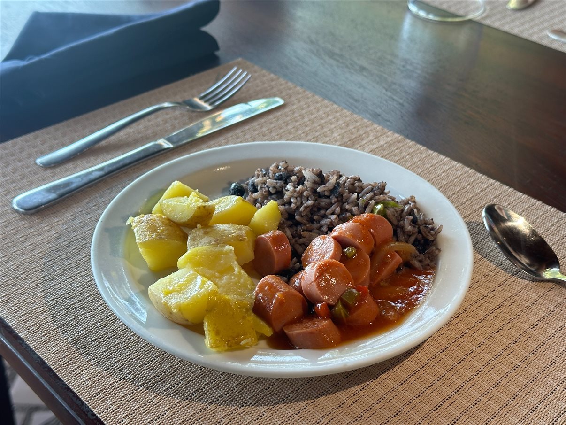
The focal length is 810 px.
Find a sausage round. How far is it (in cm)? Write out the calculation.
Position in the image: (278, 302)
Edge pixels: (257, 284), (297, 320)
Span in the image = √((297 - 257)² + (320 - 284)²) = 54 px
Physical span ≈ 3.1 cm
Depth = focal length × physical span / span in the image = 810 × 3.1 / 54 = 46.5 cm
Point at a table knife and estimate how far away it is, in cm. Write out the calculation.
Position in the image: (139, 154)
Edge pixels: (14, 208), (277, 97)
Span in the image = √((277 - 14)² + (208 - 97)²) = 285 px
Physical span ≈ 22.4 cm
Depth = focal length × physical span / span in the image = 810 × 22.4 / 285 = 63.7 cm
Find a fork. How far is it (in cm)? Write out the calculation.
Position in the image: (190, 104)
Edge pixels: (35, 163), (249, 76)
Span in the image = √((249 - 35)² + (163 - 76)²) = 231 px
Physical span ≈ 20.2 cm
Depth = focal length × physical span / span in the image = 810 × 20.2 / 231 = 70.8 cm
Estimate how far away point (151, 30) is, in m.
0.761
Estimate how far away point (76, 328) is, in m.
0.493
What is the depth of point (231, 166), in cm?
60.0
